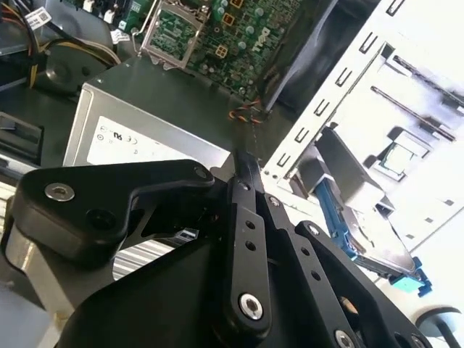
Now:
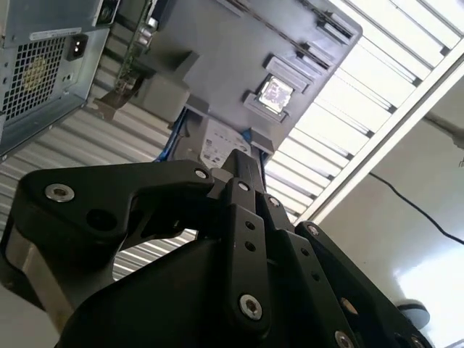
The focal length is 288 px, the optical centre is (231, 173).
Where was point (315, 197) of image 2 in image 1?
[413, 237]
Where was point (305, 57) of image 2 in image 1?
[435, 132]
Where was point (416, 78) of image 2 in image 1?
out of view
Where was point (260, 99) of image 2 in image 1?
[385, 164]
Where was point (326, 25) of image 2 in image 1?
[459, 107]
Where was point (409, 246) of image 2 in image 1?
hidden
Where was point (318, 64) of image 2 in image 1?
[445, 137]
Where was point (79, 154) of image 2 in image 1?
hidden
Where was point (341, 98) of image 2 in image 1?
[452, 158]
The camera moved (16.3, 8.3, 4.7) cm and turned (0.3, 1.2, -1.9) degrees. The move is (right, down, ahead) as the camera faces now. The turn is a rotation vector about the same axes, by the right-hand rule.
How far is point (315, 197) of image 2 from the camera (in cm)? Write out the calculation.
In image 1: (413, 237)
Lens distortion: small
With the camera's turn undone = (413, 237) rotated by (-0.3, -1.2, 1.9) degrees = (403, 244)
Shift in x = 403 − 315 = 88 px
Pixels from centre = 403 − 231 = 172 px
Depth = (focal length × move right − pixels from centre × move ahead) ÷ shift = (288 × 16.3 − 172 × 4.7) ÷ 88 = (4694.4 − 808.4) ÷ 88 = 3886 ÷ 88 = 44.2 cm
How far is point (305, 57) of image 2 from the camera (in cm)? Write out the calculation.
In image 1: (435, 132)
Lens distortion: small
With the camera's turn undone = (435, 132) rotated by (-0.3, -1.2, 1.9) degrees = (427, 141)
Shift in x = 427 − 305 = 122 px
Pixels from centre = 427 − 231 = 196 px
Depth = (focal length × move right − pixels from centre × move ahead) ÷ shift = (288 × 16.3 − 196 × 4.7) ÷ 122 = (4694.4 − 921.2) ÷ 122 = 3773.2 ÷ 122 = 30.9 cm
